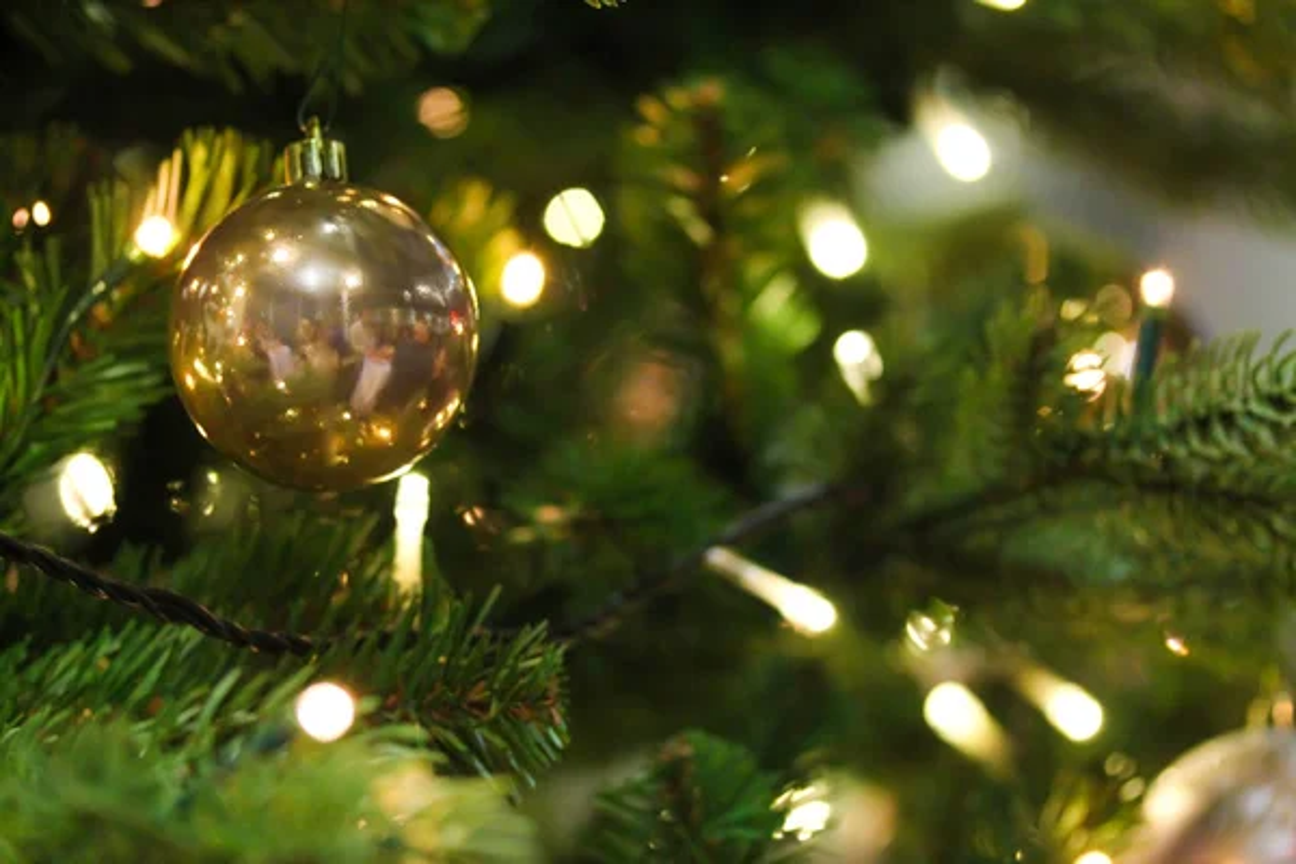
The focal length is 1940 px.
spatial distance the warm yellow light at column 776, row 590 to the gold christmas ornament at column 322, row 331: 13.7 cm
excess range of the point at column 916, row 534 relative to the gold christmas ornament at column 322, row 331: 10.6 cm
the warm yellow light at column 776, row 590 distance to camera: 44.0 cm
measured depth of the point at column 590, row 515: 44.3 cm
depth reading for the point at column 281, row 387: 35.1 cm
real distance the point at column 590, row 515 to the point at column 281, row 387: 11.0 cm
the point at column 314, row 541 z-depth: 38.2 cm
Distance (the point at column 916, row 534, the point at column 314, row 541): 14.8 cm
